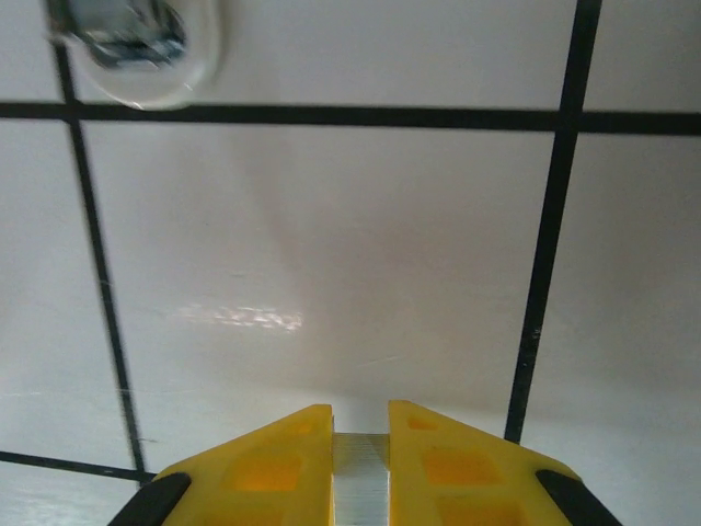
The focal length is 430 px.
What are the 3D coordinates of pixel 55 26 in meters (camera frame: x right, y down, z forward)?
(-0.048, -0.039, 0.069)

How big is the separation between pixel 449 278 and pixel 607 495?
0.068 metres

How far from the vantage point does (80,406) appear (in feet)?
0.393

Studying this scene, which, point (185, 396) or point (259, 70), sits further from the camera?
point (185, 396)

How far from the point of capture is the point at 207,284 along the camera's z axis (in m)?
0.101

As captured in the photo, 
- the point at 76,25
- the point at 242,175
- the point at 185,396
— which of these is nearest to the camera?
the point at 76,25

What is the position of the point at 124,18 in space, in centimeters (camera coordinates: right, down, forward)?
(-3.6, -4.0, 6.9)

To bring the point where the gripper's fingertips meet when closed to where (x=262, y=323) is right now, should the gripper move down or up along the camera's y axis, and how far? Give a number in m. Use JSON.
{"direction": "up", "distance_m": 0.021}

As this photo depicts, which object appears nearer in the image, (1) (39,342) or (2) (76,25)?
(2) (76,25)

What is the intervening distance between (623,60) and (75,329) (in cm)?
13.4

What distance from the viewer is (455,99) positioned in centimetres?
7.9

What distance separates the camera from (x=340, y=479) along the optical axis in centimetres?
9.1

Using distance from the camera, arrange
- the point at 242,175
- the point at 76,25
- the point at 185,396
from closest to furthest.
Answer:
1. the point at 76,25
2. the point at 242,175
3. the point at 185,396

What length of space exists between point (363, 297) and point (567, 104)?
0.054 meters

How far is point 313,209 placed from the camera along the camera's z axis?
91 mm

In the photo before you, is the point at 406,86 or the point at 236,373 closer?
the point at 406,86

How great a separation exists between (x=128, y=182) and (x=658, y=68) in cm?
10.5

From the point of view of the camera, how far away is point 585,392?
3.75 inches

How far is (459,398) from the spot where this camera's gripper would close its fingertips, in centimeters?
2.5

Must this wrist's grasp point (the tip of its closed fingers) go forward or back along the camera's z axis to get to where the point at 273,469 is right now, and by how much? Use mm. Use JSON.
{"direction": "back", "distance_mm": 22}

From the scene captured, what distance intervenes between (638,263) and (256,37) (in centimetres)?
8.6

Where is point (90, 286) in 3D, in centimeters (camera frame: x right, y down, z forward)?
(-6.4, 0.5, 10.6)

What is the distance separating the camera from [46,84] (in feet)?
0.296

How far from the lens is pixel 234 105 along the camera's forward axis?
8.6cm

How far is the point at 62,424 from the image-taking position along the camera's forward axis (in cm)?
12.3

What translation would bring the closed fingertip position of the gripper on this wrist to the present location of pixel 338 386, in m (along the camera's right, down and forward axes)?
(-0.005, -0.006, 0.011)

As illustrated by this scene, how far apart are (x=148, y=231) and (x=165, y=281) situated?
12mm
